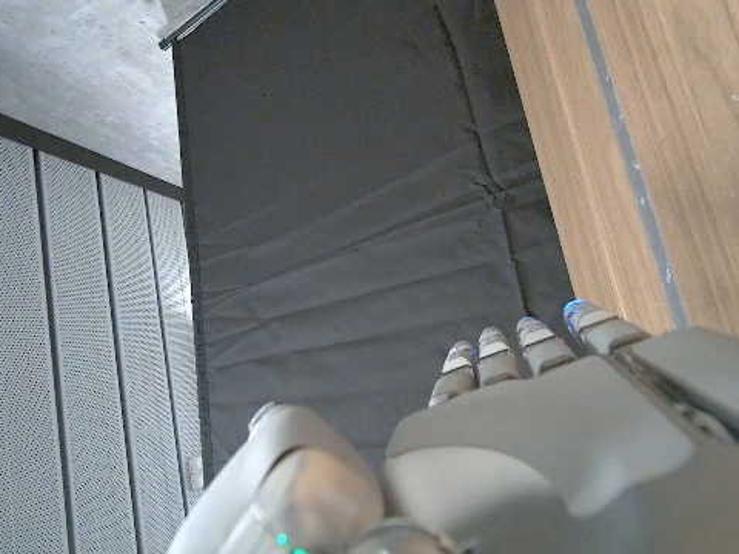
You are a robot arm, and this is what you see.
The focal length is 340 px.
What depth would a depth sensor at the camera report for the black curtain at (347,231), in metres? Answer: Approx. 0.746m.
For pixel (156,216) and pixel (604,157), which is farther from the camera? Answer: Pixel (156,216).
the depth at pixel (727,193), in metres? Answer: Approx. 0.145m.
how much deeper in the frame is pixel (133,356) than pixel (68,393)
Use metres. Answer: Approx. 0.214m.
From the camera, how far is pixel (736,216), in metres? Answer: Approx. 0.141m.
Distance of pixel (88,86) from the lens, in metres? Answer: Approx. 1.265m.
